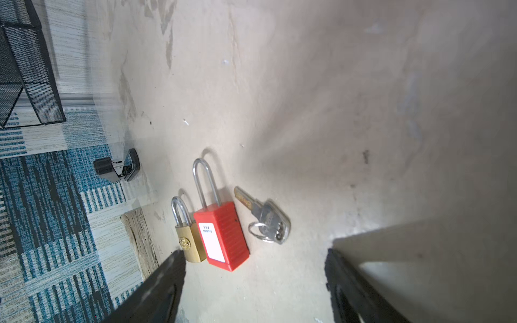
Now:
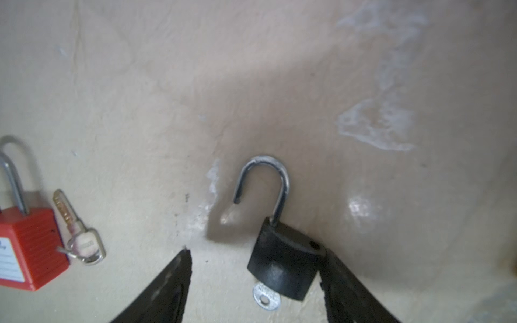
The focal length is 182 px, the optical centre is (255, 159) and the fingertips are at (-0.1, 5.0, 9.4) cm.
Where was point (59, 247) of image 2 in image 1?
[242, 235]
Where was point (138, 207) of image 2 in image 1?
[302, 184]
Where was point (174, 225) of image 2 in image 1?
[351, 200]
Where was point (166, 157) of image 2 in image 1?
[327, 111]
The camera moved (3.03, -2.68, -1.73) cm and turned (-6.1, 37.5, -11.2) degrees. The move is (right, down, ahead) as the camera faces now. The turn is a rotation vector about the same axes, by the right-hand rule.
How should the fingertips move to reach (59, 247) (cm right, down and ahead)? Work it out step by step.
Same point in image 1: (242, 235)
Lens distortion: small
With the camera's turn undone = (242, 235) rotated by (6.1, -37.5, 11.2) degrees = (78, 216)
Shift in y = 216 - 247 = -31 px
Pixels from centre = 216 - 159 = 57 px
Depth = (focal length · move down - pixels from centre · move ahead) / shift = (182 · (-2.68) - 57 · (-1.73)) / (-31) = (-487.76 - (-98.61)) / (-31) = -389.15 / (-31) = 12.6 cm
Right of the camera ≈ -13.6 cm
Down from the camera ≈ 5.7 cm
From the fingertips = (right, down, depth) - fingertips = (-13.6, 5.7, 12.6) - (-0.1, 5.0, 9.4) = (-13.5, 0.7, 3.2) cm
Would the fingertips close on that exact spot? no
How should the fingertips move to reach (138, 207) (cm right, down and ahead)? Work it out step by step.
Same point in image 1: (302, 184)
Lens distortion: small
With the camera's turn undone = (302, 184) rotated by (6.1, -37.5, 11.2) degrees = (174, 161)
Shift in y = 161 - 207 = -46 px
Pixels from centre = 161 - 159 = 2 px
Depth = (focal length · move down - pixels from centre · move ahead) / shift = (182 · (-2.68) - 2 · (-1.73)) / (-46) = (-487.76 - (-3.46)) / (-46) = -484.3 / (-46) = 10.5 cm
Right of the camera ≈ -6.8 cm
Down from the camera ≈ 2.6 cm
From the fingertips = (right, down, depth) - fingertips = (-6.8, 2.6, 10.5) - (-0.1, 5.0, 9.4) = (-6.7, -2.4, 1.1) cm
Would the fingertips close on that exact spot? no
